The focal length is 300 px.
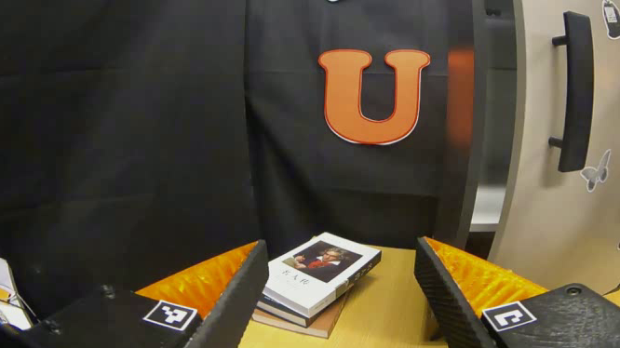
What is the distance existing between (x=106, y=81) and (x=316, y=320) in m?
0.723

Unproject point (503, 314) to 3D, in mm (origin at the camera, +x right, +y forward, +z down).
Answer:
(57, 72, 56)

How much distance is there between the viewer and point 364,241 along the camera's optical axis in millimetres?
890

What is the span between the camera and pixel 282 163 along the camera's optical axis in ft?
3.033

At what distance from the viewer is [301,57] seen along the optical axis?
0.794m

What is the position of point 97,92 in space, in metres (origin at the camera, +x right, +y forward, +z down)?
(-0.503, 0.539, -0.174)

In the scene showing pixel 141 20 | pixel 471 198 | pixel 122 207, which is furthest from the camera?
pixel 122 207

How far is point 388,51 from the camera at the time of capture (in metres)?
0.714

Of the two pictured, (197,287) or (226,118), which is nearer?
(197,287)

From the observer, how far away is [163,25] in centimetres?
60.1

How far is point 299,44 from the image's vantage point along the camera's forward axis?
78.7cm

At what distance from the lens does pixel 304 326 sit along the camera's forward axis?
1.597ft

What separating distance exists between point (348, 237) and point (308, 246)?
0.926ft

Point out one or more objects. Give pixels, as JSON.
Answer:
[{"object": "dark vertical handle", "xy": [575, 91]}, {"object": "wooden table", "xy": [372, 344]}]

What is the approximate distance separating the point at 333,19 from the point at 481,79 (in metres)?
0.632

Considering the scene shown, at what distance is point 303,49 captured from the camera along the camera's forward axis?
2.588ft

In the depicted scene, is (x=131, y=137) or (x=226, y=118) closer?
(x=131, y=137)

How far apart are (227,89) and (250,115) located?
0.133 meters
